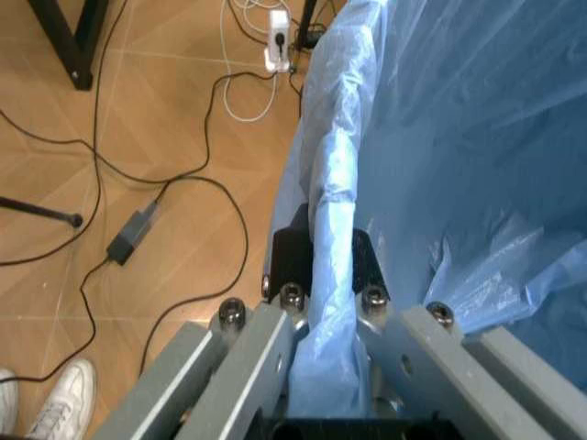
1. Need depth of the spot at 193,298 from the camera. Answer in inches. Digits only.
35.3
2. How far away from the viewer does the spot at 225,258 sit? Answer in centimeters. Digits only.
95.0
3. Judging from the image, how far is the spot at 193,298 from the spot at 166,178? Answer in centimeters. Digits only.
33.2
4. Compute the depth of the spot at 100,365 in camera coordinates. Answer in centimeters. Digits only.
80.6
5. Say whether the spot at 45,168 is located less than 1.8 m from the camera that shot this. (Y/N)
Y
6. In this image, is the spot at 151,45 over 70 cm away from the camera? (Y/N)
Y
